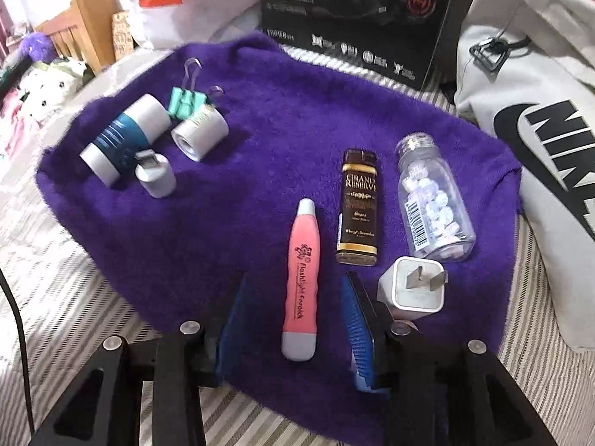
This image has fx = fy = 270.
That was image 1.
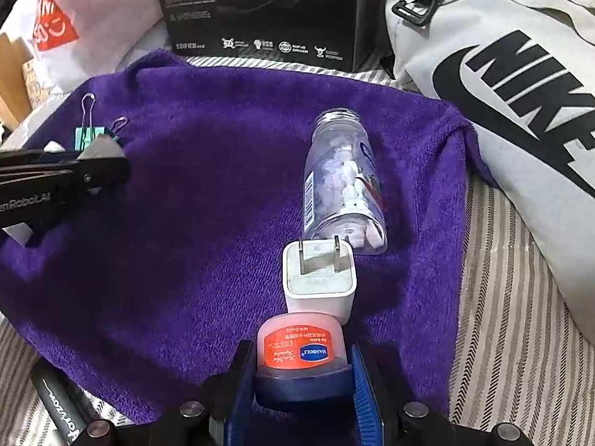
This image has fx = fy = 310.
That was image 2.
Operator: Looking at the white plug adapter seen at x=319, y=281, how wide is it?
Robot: Maybe 1.1 inches.
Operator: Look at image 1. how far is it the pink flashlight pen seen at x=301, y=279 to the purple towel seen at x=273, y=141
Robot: My estimate is 4.2 inches.
